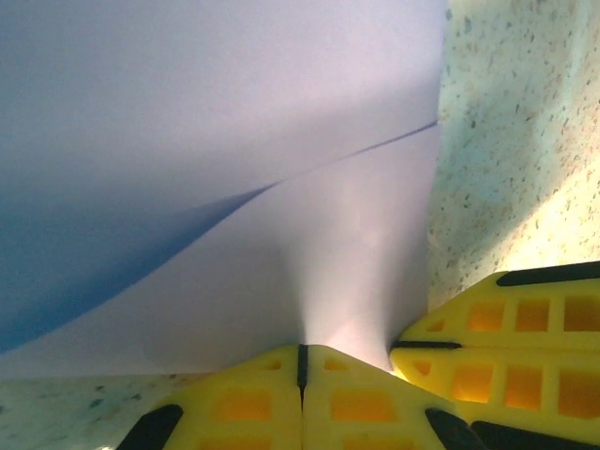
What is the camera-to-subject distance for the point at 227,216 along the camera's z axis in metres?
0.07

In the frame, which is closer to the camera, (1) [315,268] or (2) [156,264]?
(2) [156,264]

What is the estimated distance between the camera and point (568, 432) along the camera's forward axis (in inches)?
2.91

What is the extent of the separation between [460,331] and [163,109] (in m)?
0.09

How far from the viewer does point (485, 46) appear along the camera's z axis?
0.10 metres

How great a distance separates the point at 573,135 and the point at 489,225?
0.177 ft

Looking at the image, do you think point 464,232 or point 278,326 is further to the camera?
point 464,232

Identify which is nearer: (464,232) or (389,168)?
(389,168)

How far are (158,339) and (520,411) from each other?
0.255 ft

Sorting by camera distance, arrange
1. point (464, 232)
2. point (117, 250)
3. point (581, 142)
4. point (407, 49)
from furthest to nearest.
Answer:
point (581, 142)
point (464, 232)
point (407, 49)
point (117, 250)

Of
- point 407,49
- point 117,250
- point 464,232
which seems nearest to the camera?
point 117,250

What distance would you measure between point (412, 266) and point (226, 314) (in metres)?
0.06

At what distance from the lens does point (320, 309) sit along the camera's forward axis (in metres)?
0.09

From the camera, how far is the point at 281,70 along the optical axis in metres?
0.07

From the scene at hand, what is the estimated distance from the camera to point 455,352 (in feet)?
0.33

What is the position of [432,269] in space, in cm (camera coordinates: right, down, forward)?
(4.1, 1.4, 11.8)

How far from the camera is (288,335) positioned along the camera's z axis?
8.8 cm

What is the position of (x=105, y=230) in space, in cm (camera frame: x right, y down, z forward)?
(-3.0, 0.1, 5.8)

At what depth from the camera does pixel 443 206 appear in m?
0.11

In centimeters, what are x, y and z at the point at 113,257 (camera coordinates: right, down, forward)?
(-3.0, 0.5, 6.0)

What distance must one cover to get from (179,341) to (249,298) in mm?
16

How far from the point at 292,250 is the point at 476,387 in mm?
61

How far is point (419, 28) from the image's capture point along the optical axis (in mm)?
81
